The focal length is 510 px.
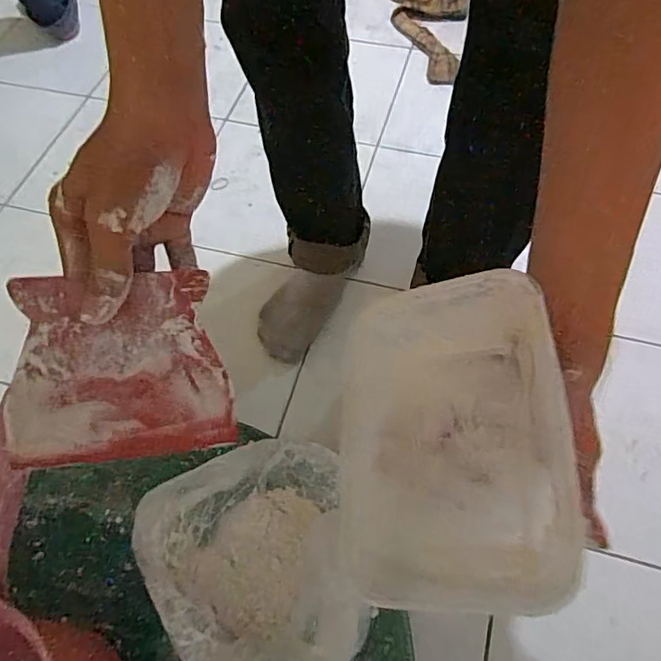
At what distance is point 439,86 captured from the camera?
1.034 meters

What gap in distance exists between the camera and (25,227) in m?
0.945

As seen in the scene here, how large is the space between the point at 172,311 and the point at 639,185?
274mm

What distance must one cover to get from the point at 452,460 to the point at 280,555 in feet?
0.467

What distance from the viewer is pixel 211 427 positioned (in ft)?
1.014

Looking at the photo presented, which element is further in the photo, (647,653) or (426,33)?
(426,33)

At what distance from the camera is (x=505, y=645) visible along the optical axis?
21.59 inches

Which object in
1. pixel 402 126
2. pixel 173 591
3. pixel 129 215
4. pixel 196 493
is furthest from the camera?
pixel 402 126

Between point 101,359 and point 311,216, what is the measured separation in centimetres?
41.7

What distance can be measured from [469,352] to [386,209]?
2.580 feet

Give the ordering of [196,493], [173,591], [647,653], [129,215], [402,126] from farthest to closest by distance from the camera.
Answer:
[402,126]
[647,653]
[196,493]
[173,591]
[129,215]

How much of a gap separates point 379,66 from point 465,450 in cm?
106.0

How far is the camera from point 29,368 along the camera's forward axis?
0.284 m

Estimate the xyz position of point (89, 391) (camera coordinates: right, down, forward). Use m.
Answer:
(-0.138, 0.035, 0.294)

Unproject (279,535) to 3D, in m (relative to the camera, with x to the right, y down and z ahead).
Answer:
(-0.036, 0.145, 0.359)

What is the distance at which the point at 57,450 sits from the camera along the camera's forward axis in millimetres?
288

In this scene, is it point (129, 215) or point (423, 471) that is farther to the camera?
point (423, 471)

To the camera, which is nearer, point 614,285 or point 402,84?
point 614,285

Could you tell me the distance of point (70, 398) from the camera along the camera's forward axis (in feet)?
0.954

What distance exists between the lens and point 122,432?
297 millimetres

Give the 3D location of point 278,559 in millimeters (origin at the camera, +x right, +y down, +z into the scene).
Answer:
(-36, 158, 350)

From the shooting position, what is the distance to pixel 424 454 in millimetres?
307

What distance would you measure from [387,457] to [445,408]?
0.046 m
